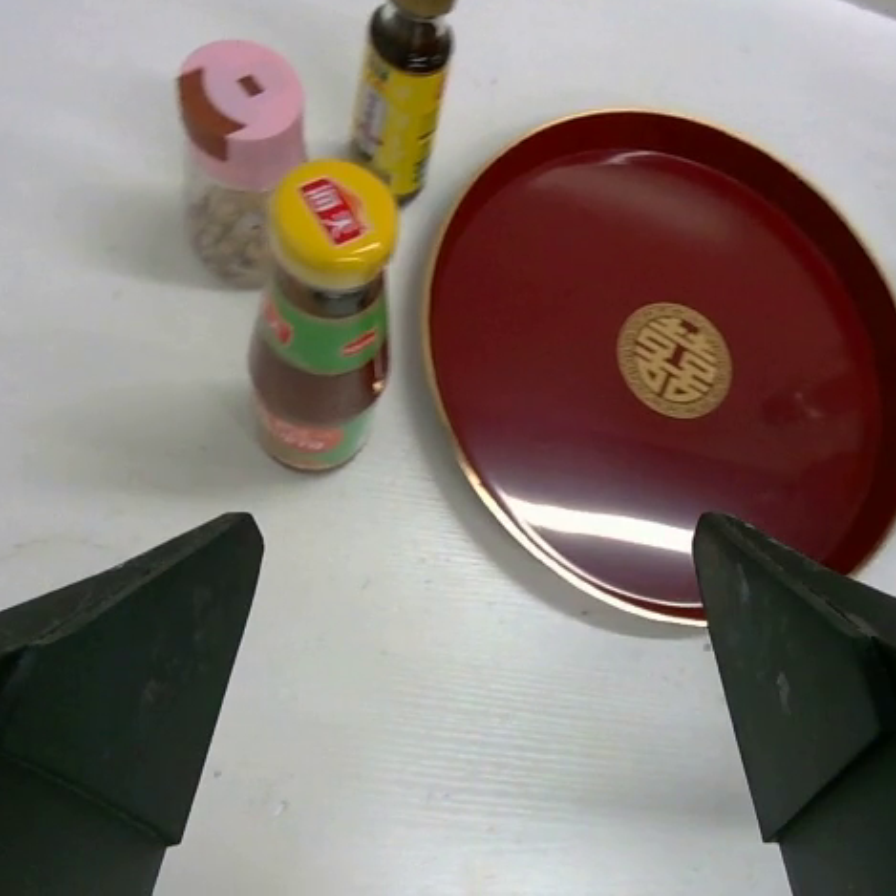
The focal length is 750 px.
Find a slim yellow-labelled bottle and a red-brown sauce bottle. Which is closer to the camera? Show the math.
Slim yellow-labelled bottle: at (402, 85), depth ≈ 32.2 cm
Red-brown sauce bottle: at (325, 323), depth ≈ 21.6 cm
Comparison: 21.6 < 32.2
Closer to the camera: red-brown sauce bottle
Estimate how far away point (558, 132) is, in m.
0.425
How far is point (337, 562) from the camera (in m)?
0.352
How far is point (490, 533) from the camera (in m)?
0.375
